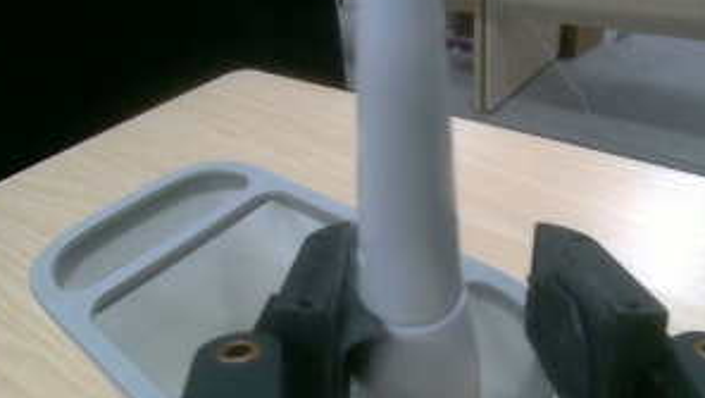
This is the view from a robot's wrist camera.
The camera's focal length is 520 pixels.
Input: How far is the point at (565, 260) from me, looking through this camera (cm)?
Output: It's about 8.0 centimeters away.
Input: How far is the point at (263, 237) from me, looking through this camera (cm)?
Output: It's about 18.9 centimeters away.
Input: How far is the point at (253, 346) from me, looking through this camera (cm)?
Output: It's about 7.0 centimeters away.
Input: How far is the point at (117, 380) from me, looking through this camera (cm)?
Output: It's about 12.0 centimeters away.
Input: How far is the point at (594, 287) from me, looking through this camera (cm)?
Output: It's about 7.2 centimeters away.
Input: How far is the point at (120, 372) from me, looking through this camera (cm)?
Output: It's about 12.1 centimeters away.
